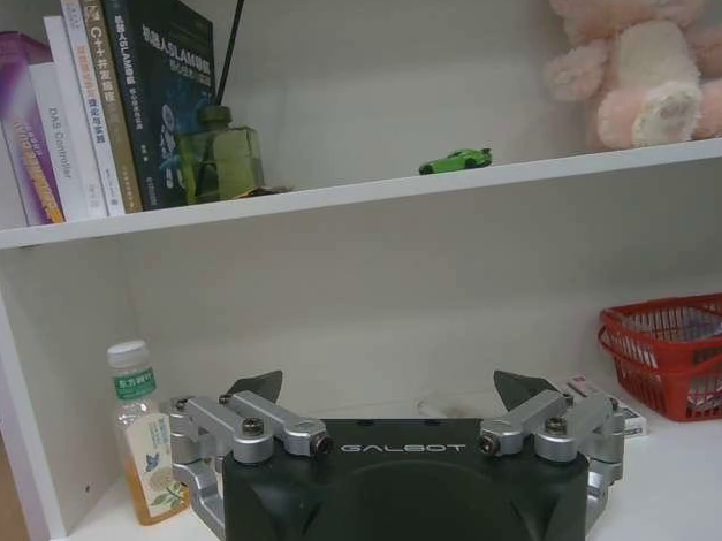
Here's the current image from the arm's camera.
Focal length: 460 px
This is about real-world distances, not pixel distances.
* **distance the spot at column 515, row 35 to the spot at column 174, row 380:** 736 millimetres
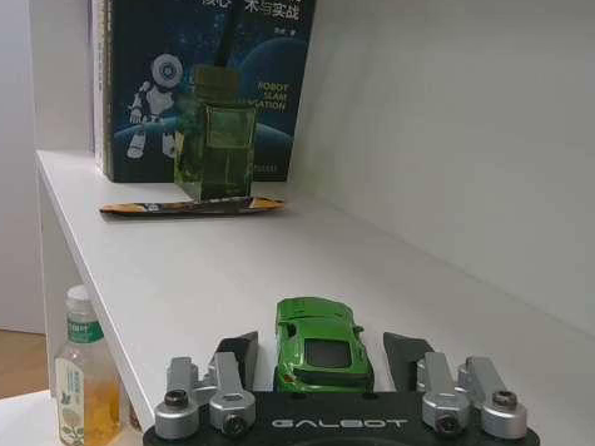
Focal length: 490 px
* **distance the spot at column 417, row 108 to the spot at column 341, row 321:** 225 millimetres
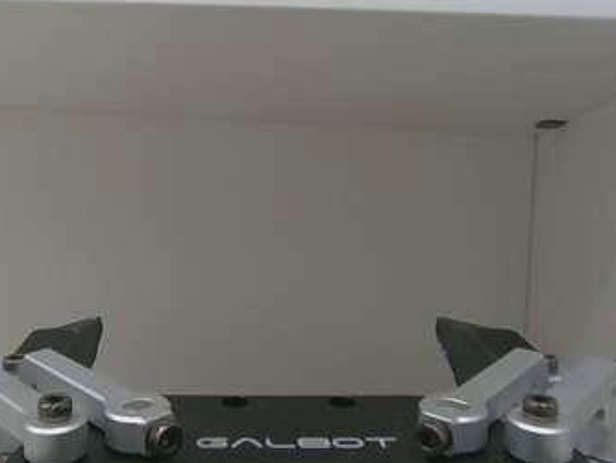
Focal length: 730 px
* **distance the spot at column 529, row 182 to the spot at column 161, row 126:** 222 millimetres
